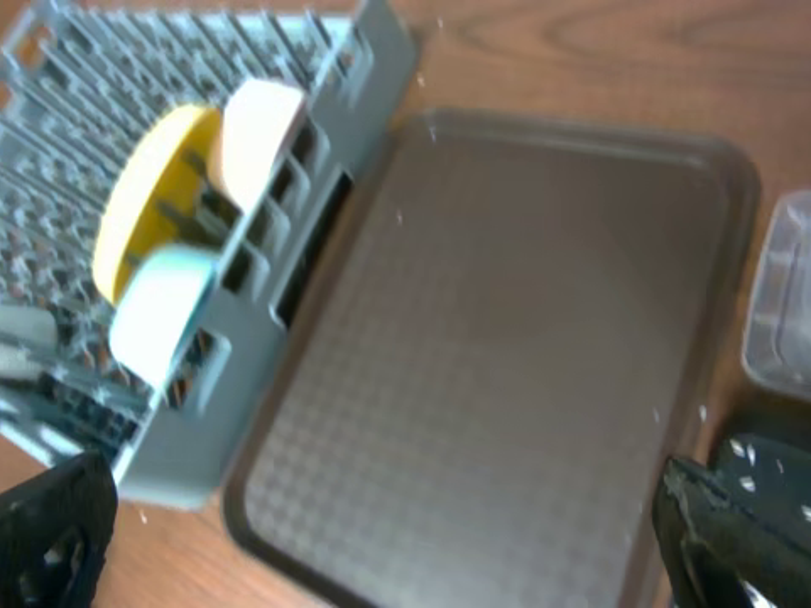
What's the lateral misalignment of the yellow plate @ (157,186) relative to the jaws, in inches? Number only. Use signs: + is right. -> -6.3
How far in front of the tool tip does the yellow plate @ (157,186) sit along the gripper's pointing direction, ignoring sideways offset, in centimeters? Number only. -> 32.1
